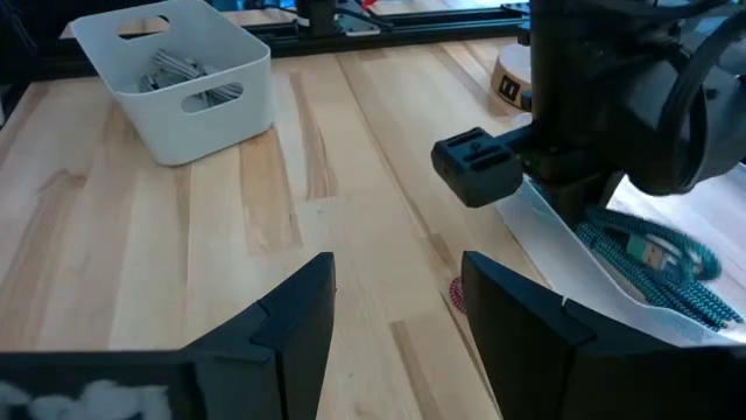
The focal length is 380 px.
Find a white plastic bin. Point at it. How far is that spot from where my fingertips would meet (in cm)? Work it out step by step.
Where the fingertips would meet: at (408, 274), depth ≈ 10.9 cm
White plastic bin: at (182, 134), depth ≈ 34.1 cm
Ahead = object depth - fingertip depth = 34.1 - 10.9 = 23.2 cm
Right of the fingertips ≈ -18.0 cm
Down from the fingertips ≈ -8.6 cm
Total distance = sqrt(ahead^2 + right^2 + down^2) = sqrt(23.2^2 + (-18.0)^2 + (-8.6)^2) = 30.6 cm
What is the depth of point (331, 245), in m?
0.304
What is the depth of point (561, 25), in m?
0.185
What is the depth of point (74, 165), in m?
0.358
